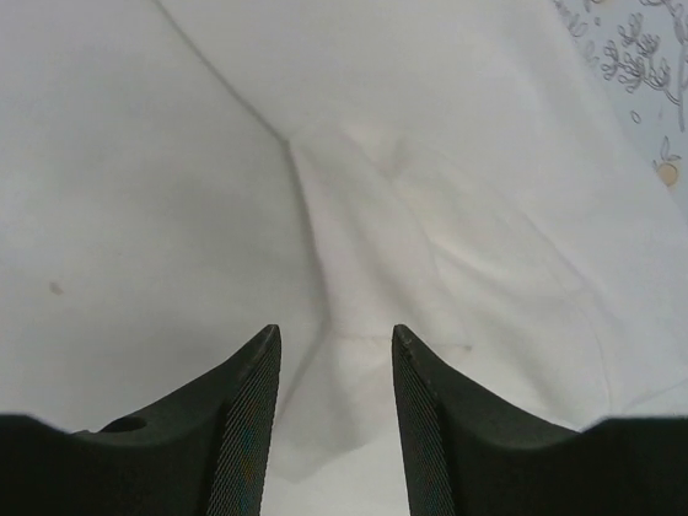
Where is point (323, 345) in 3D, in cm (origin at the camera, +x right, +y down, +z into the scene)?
(-0.9, 3.9, 21.5)

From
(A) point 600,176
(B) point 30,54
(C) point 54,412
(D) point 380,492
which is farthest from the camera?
(D) point 380,492

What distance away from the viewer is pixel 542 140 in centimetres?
21.2

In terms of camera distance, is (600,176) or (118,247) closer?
(118,247)

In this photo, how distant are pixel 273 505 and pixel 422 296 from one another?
125 millimetres

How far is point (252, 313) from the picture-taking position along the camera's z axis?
0.670 ft

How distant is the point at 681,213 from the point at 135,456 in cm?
27.1

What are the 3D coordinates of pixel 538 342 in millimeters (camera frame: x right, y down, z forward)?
(96, 42, 237)

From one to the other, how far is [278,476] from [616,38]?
0.254 m

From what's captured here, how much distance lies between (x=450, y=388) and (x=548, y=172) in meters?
0.156

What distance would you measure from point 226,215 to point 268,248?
0.021 m

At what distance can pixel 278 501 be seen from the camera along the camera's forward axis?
225 millimetres

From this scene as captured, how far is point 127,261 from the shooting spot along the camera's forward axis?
7.40 inches

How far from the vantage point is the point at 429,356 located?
11.4 centimetres

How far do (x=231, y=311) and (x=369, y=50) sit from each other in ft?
0.389

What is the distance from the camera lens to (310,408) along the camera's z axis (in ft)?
0.725

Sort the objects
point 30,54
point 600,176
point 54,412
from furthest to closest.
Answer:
point 600,176
point 54,412
point 30,54

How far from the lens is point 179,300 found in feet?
0.643

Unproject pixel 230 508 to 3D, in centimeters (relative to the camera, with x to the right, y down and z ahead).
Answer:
(-1.9, 4.2, 8.0)

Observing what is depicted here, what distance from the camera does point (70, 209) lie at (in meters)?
0.179

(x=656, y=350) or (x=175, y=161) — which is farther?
(x=656, y=350)

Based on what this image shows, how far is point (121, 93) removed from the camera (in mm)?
175
